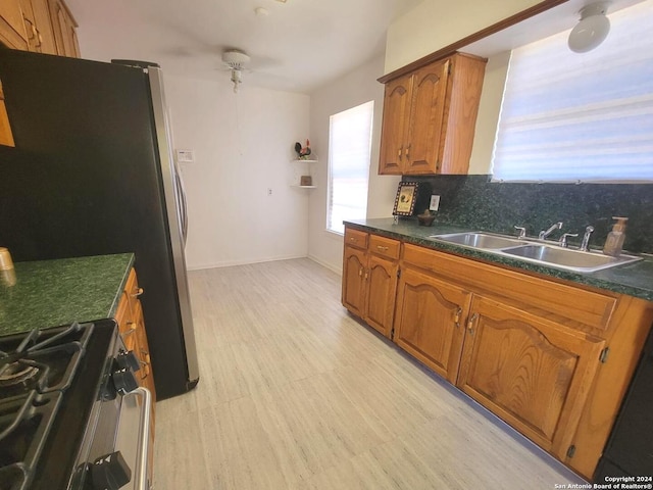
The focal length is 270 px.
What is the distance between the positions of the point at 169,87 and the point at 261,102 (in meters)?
1.14

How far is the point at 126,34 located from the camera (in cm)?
242

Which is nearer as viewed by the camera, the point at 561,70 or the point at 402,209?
the point at 561,70

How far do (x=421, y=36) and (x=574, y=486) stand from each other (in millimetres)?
2721

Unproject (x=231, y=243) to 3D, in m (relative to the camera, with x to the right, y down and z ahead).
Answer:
(-1.45, -0.02, 4.15)

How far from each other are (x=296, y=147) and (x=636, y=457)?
4194mm

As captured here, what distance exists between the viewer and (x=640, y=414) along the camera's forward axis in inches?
40.0

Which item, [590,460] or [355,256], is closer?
[590,460]

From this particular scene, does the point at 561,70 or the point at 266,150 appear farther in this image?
the point at 266,150

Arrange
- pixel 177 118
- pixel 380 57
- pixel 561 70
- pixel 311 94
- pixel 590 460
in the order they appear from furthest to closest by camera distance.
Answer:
pixel 311 94
pixel 177 118
pixel 380 57
pixel 561 70
pixel 590 460

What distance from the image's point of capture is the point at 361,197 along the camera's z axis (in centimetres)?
342

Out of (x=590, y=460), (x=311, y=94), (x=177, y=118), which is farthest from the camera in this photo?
(x=311, y=94)

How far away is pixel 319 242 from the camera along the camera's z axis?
434cm

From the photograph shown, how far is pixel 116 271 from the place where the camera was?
1.15 meters

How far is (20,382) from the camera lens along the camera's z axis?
58cm

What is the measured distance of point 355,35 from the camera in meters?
2.38

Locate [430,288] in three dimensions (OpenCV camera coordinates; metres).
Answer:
(0.67, 0.28, 1.75)

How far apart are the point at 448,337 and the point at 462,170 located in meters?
1.24

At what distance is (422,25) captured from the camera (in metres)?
1.95

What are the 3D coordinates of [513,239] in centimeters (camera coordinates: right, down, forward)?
(125, -4, 181)

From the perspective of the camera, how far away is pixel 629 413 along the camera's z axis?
1.04m

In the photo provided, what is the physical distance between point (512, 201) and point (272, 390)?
2.04 m

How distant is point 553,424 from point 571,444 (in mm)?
87
